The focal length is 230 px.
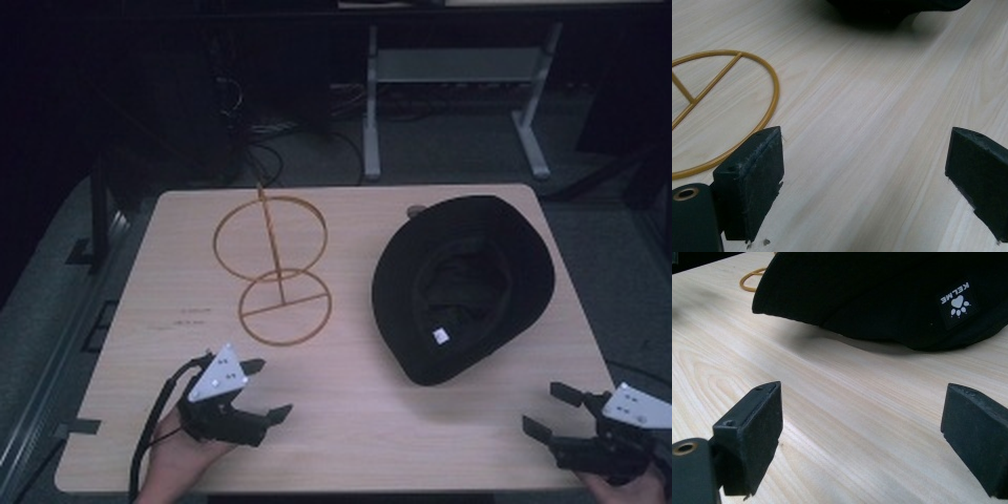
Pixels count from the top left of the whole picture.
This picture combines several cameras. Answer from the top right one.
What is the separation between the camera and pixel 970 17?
29.2 centimetres

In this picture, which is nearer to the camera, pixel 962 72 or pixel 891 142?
pixel 891 142

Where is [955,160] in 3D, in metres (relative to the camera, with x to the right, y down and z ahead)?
(0.047, 0.014, 0.092)

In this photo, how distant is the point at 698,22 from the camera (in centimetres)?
31.0

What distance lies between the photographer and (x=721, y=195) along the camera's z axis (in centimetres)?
6.7

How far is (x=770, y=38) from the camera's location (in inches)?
11.06

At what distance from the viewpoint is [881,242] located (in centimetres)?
14.2

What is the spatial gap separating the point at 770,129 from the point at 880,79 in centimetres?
16.1

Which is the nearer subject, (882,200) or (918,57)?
(882,200)

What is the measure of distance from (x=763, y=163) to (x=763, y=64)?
19.6 centimetres

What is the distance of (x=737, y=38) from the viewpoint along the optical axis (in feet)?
0.931

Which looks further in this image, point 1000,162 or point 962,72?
point 962,72

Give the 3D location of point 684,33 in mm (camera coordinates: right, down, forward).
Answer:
(-200, -120, 296)

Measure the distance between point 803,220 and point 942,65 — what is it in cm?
20.3

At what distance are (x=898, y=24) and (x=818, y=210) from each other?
0.245 meters

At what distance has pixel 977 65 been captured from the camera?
9.27 inches

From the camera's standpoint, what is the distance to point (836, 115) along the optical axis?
205 millimetres
